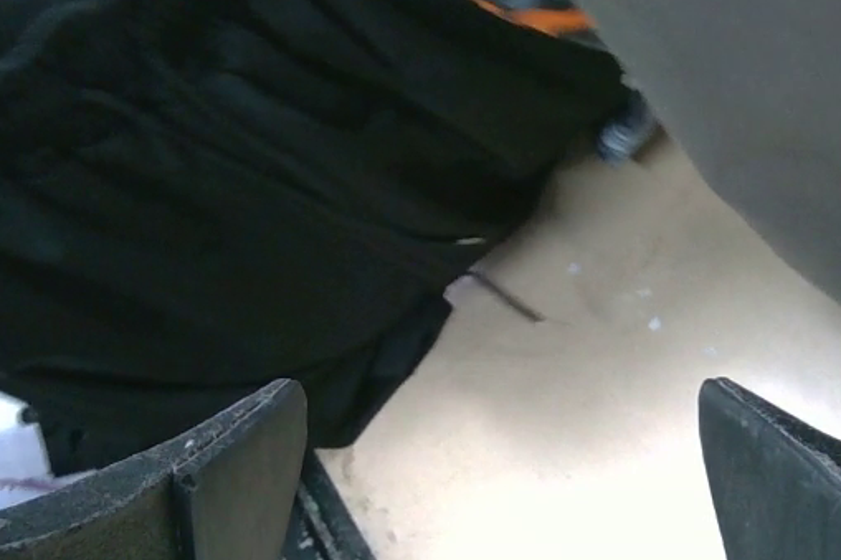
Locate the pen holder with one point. The camera can't see the pen holder from here.
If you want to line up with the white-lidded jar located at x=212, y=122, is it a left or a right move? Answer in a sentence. The camera can't see the white-lidded jar from here.
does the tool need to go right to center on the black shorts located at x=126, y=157 Nope
